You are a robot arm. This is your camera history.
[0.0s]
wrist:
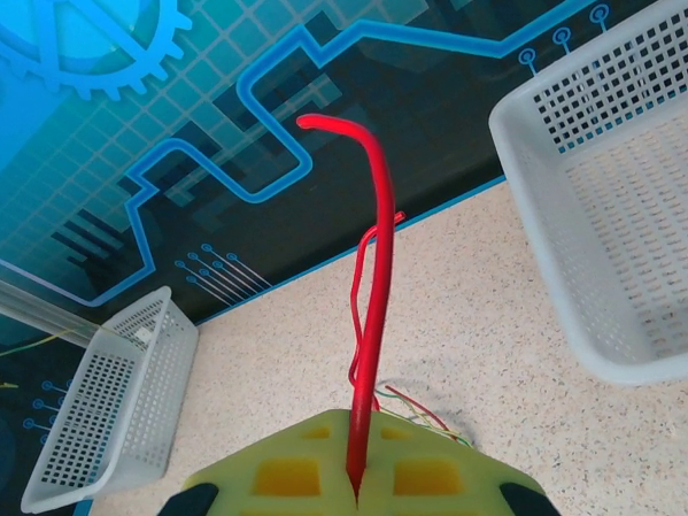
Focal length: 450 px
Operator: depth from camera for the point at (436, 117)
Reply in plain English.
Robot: I'd say 54.2 cm.
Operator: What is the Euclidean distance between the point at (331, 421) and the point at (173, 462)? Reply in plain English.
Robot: Best guess: 72.5 cm.
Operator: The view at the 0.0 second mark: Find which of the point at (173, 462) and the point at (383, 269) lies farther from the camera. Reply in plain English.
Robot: The point at (173, 462) is further away.
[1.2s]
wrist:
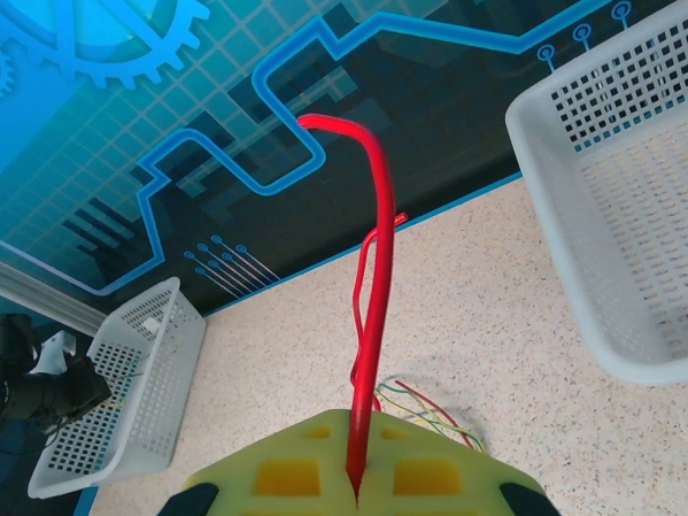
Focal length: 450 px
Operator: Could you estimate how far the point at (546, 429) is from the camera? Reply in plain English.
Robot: Somewhere near 38.7 cm.
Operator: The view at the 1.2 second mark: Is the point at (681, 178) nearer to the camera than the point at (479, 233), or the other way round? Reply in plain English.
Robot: I'd say the point at (681, 178).
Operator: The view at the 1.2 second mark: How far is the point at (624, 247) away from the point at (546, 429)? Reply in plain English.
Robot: About 18.9 cm.
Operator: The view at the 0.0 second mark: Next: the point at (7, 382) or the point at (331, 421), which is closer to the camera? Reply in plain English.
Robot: The nearer one is the point at (331, 421).
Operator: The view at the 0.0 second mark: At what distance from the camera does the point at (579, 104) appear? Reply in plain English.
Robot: Its depth is about 48.1 cm.
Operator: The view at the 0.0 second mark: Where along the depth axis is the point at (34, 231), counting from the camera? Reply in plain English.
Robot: 73.9 cm, roughly.
